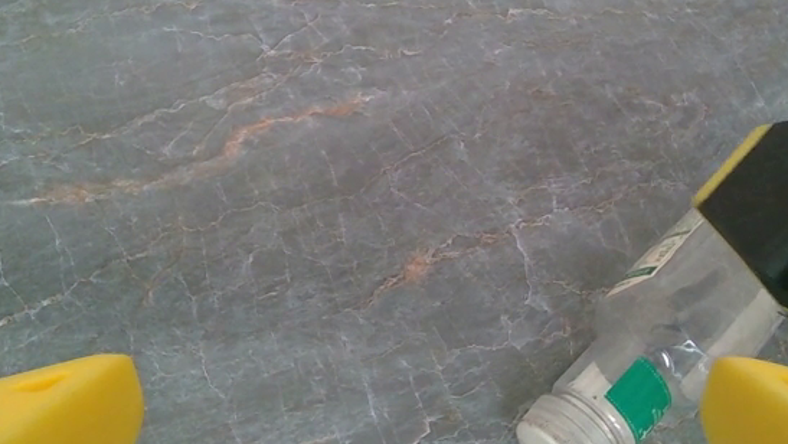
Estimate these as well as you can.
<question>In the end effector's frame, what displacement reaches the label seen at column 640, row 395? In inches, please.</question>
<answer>Go 3.6 in to the right, 4.4 in down and 4.1 in forward.</answer>
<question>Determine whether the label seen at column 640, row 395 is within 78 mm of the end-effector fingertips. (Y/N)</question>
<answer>N.</answer>
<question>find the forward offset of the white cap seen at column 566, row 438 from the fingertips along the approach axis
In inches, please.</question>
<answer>Roughly 3.4 in.</answer>
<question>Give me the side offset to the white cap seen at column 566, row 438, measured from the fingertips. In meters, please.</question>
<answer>0.058 m to the right, approximately.</answer>
